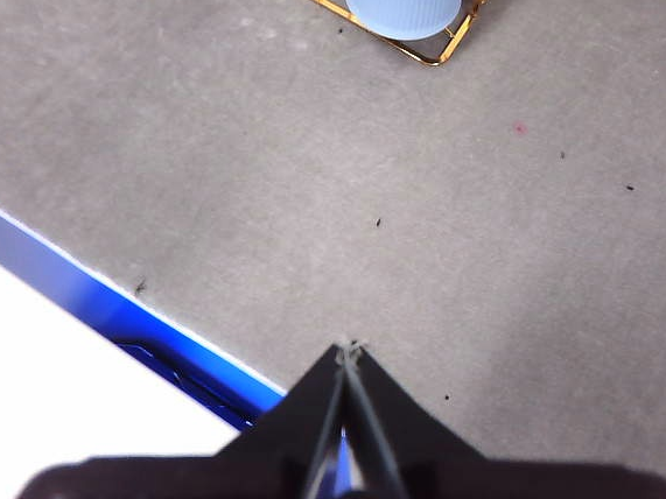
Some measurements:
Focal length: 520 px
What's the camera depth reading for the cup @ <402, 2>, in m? 0.340m
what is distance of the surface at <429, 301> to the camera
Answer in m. 0.346m
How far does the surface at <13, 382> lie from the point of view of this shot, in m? 0.322m
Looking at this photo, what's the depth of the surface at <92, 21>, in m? 0.410m
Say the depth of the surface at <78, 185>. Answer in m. 0.365m
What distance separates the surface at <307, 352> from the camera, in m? 0.333m
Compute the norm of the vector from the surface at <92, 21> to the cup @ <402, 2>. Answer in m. 0.239m
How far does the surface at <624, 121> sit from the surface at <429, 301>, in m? 0.210m
